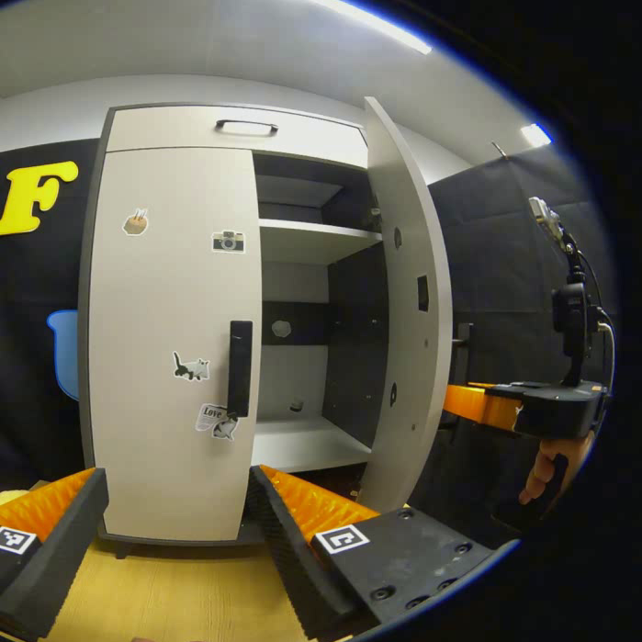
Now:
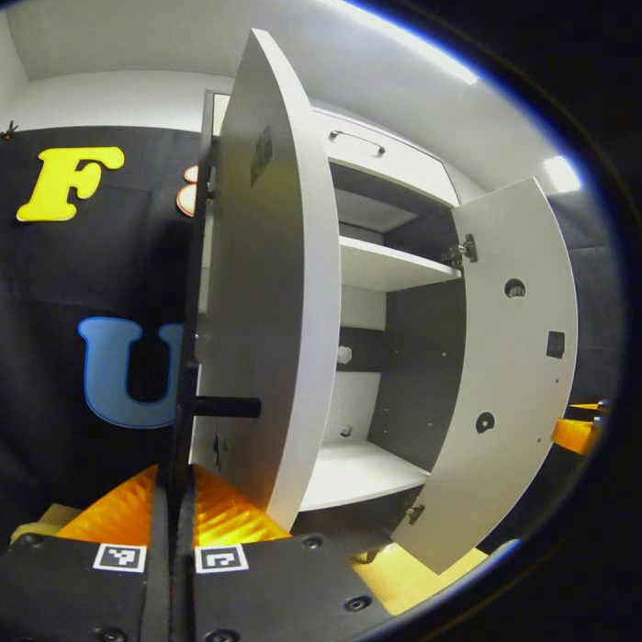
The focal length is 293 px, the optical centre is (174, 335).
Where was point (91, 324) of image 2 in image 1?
[57, 317]
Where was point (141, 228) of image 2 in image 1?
hidden
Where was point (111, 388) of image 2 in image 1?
hidden
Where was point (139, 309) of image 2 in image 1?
hidden
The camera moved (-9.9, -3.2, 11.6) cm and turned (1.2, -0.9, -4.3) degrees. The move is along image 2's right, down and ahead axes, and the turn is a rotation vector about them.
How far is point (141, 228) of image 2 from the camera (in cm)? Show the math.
In image 1: hidden, so can't triangulate
Depth by eye ≈ 50.9 cm
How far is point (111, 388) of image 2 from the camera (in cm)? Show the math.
In image 1: hidden, so can't triangulate
Depth by eye ≈ 51.2 cm
